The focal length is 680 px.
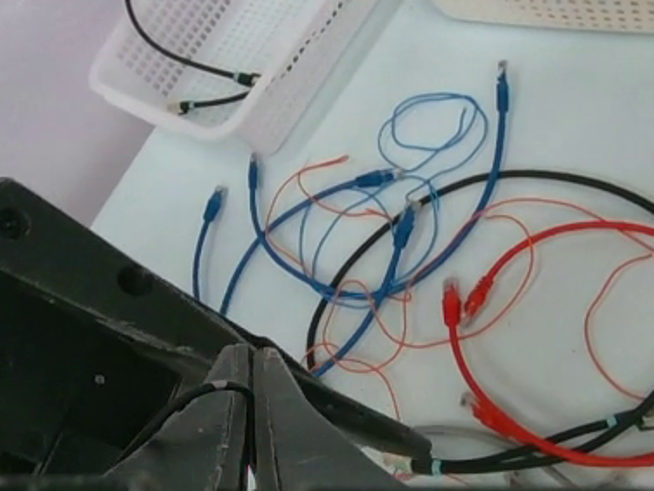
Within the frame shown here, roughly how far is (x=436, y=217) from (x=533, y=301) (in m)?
0.11

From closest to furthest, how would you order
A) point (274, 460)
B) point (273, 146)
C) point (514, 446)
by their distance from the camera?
point (274, 460) → point (514, 446) → point (273, 146)

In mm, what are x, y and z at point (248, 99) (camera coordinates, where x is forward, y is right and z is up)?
(615, -71, 131)

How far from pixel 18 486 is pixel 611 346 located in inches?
20.03

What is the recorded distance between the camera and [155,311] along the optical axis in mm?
165

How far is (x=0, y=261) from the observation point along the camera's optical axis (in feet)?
0.50

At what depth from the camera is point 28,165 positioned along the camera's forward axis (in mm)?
776

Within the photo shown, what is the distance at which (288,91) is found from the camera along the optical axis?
674 millimetres

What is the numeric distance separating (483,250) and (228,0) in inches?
18.69

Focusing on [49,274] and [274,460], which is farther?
[49,274]

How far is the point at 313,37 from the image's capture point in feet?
2.17

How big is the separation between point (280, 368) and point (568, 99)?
53.0 centimetres

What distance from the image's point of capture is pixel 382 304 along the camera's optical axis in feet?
1.91

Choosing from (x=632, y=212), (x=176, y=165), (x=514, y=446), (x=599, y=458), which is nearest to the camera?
(x=599, y=458)

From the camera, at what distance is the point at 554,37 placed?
24.48 inches

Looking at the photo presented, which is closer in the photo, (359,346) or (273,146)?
(359,346)

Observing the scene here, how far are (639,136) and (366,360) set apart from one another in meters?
0.27

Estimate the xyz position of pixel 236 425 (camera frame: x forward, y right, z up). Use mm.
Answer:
(96, -13, -26)

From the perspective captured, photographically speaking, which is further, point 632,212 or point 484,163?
point 484,163

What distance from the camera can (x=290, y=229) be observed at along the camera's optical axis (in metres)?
0.66

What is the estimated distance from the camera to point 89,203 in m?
0.85

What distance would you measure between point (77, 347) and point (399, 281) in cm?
43.2

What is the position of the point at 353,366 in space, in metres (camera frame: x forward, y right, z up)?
(0.571, 0.021, -0.102)
